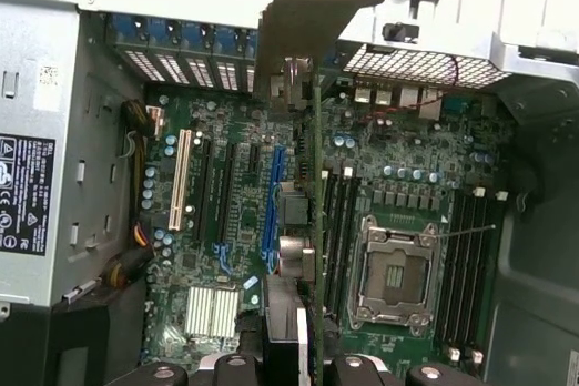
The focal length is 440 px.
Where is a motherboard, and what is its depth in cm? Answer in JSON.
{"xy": [413, 174], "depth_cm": 38.1}
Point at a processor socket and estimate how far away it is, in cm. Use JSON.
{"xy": [393, 278], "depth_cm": 38.6}
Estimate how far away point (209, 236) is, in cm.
38.4
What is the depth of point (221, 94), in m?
0.381
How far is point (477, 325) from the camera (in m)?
0.389
